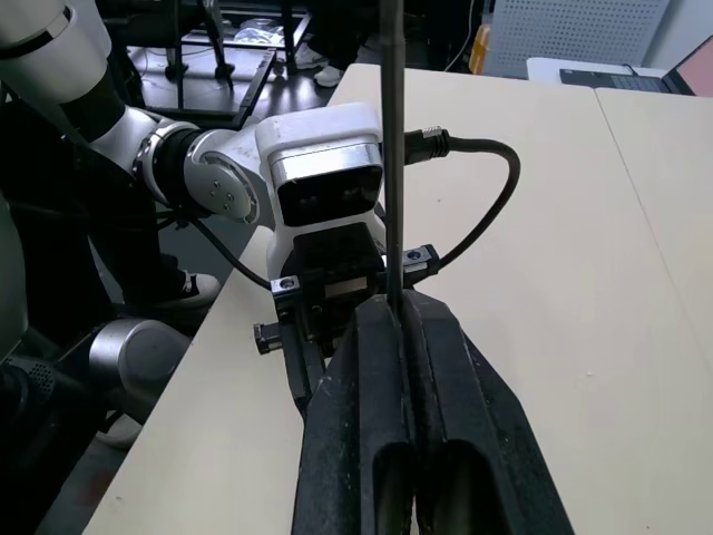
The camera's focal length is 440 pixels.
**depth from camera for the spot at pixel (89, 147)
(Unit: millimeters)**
~330 mm

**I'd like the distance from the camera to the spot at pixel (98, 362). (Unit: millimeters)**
~429 mm

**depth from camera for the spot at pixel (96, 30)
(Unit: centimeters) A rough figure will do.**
~30 cm

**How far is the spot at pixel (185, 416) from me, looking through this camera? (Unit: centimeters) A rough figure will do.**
~31 cm

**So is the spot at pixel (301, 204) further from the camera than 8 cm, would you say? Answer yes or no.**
Yes

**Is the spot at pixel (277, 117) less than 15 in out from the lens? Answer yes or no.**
Yes

